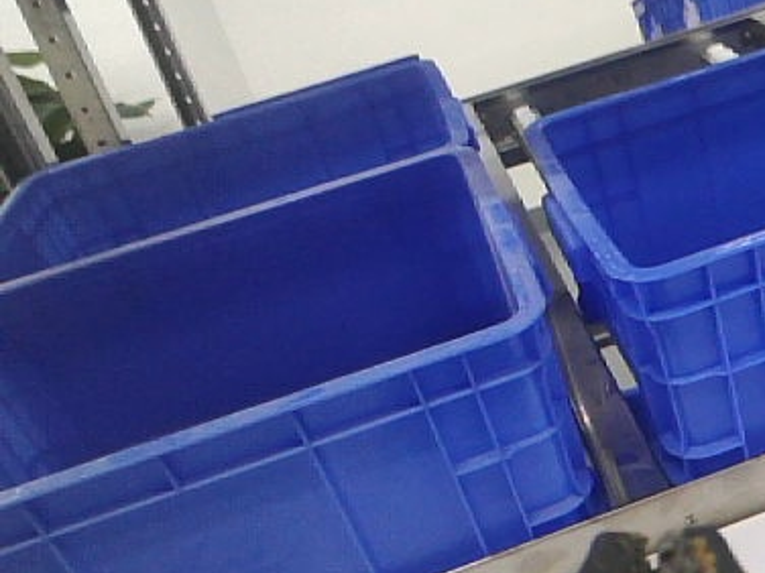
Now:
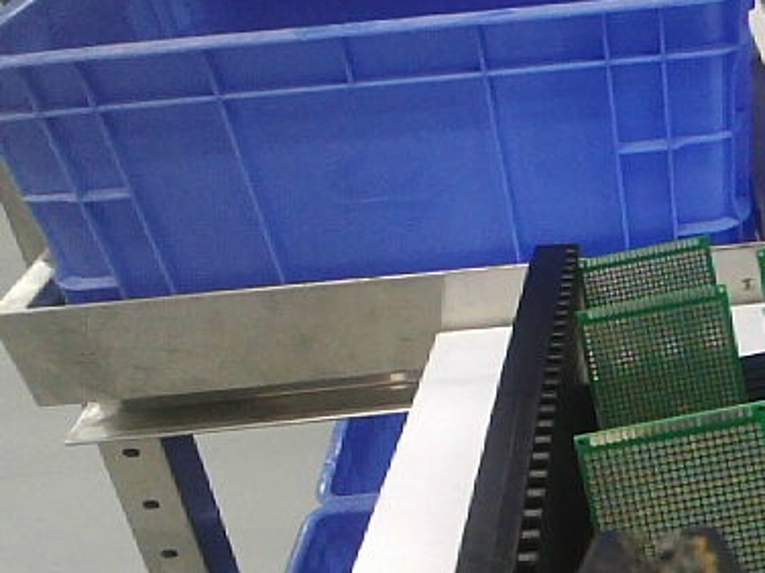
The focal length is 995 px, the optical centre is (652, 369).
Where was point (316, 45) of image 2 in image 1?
[134, 467]
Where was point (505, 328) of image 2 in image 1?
out of view
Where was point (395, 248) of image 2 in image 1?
out of view
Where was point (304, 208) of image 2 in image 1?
out of view
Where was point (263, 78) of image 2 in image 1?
[87, 508]
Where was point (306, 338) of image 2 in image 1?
out of view
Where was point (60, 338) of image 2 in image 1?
out of view
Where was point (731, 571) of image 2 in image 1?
on the gripper
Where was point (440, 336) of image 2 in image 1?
out of view
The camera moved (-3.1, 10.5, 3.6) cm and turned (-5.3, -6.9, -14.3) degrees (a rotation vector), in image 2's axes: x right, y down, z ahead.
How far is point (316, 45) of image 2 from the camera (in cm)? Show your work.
Match in image 1: (134, 467)
Lens distortion: small
Corrected for the turn = (134, 467) rotated by (5.3, 6.9, 14.3) degrees = (280, 263)
Shift in y = 263 − 45 = 218 px
Pixels from centre = 263 − 369 = -106 px
Depth = (focal length × move down − pixels from centre × move ahead) / shift = (995 × 10.5 − (-106) × 3.6) / 218 = (10447.5 − (-381.6)) / 218 = 10829.1 / 218 = 49.7 cm
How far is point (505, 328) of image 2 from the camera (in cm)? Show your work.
Match in image 1: out of view, so can't triangulate
Estimated depth ≈ 58.9 cm
